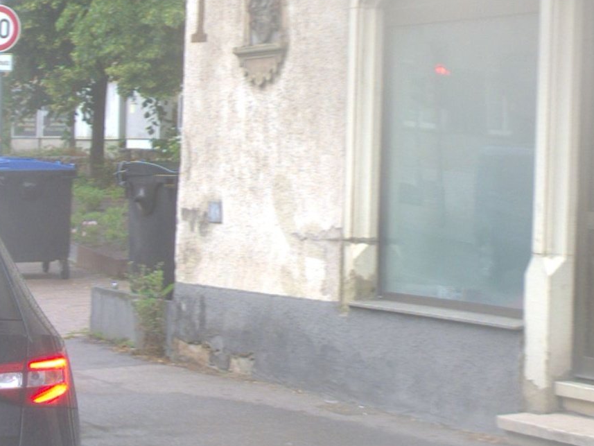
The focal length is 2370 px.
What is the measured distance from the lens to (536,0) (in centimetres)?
1285

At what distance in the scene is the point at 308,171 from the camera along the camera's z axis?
49.9ft

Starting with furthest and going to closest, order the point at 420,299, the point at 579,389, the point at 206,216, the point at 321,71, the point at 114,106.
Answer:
the point at 114,106 → the point at 206,216 → the point at 321,71 → the point at 420,299 → the point at 579,389

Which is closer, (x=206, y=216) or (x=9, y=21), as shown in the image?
(x=206, y=216)

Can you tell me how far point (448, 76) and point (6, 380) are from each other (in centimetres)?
806

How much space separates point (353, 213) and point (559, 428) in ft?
10.1

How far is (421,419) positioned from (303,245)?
2.08 metres

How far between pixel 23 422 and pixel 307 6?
8.80 metres

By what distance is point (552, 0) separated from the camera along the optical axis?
506 inches

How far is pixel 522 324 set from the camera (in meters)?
12.8

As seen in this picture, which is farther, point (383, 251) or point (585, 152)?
point (383, 251)

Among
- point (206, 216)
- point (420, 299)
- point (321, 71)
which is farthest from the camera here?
point (206, 216)

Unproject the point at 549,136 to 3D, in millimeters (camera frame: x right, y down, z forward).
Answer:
(1303, -445, 12275)

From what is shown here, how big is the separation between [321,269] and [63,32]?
19.8 meters

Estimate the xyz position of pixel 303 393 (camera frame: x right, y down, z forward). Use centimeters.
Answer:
(4, 106, 1495)

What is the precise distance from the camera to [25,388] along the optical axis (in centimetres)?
675

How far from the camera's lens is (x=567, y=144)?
12256 millimetres

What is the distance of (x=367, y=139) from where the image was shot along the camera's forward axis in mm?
14458

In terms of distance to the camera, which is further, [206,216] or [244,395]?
[206,216]

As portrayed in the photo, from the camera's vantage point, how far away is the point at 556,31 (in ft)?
40.2

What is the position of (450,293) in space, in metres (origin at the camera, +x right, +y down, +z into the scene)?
(0.93, 0.42, 14.45)

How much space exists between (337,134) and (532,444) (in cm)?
331

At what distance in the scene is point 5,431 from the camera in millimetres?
6636
